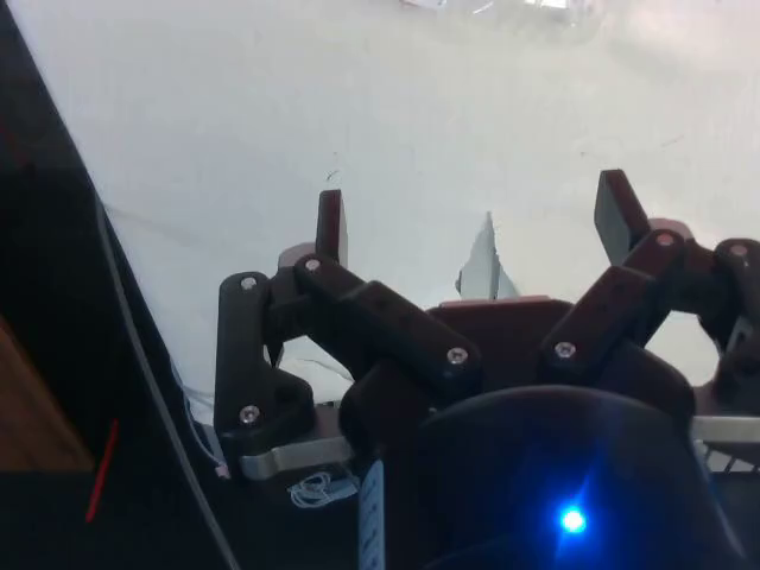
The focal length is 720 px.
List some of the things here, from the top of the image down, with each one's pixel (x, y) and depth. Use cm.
red stick: [18, 156], 147.1 cm
brown wooden board: [36, 435], 111.4 cm
red stick: [97, 489], 117.0 cm

